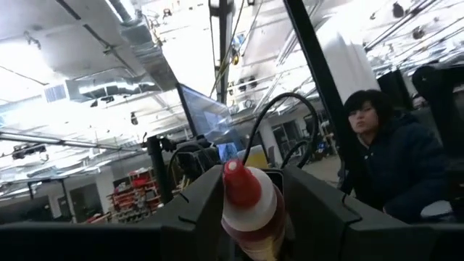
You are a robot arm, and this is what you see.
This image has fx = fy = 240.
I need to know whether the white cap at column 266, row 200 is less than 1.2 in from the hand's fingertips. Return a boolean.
true
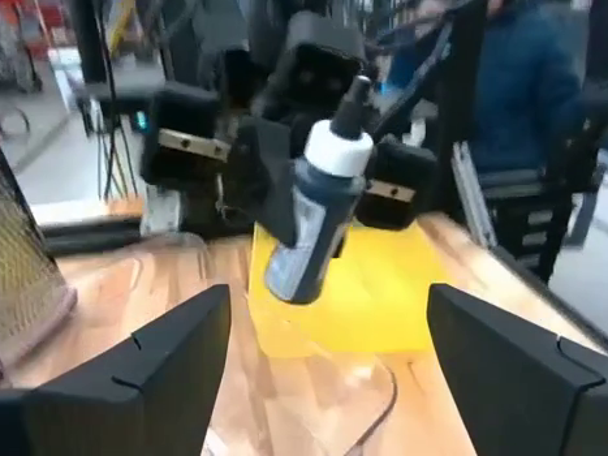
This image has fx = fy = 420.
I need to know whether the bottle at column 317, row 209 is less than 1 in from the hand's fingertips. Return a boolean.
false
